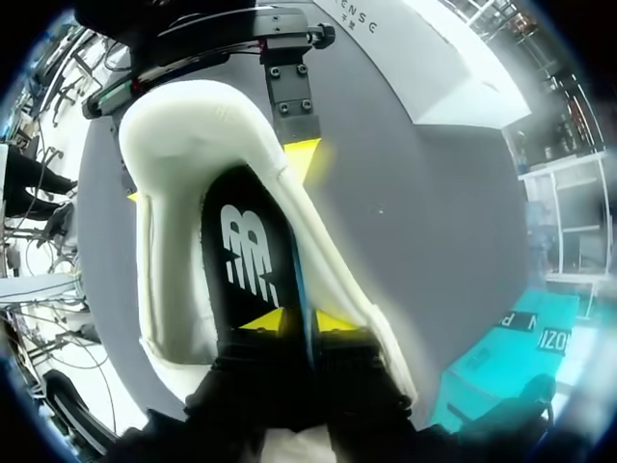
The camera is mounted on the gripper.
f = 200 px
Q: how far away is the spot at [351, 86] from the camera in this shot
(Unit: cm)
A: roughly 16.9 cm
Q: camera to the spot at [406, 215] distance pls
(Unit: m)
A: roughly 0.167 m
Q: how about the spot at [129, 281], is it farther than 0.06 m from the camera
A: yes
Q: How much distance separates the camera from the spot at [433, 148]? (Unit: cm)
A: roughly 17.8 cm
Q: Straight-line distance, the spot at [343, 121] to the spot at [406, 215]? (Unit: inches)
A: roughly 4.1 in
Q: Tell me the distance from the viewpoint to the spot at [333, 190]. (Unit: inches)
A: roughly 6.3 in
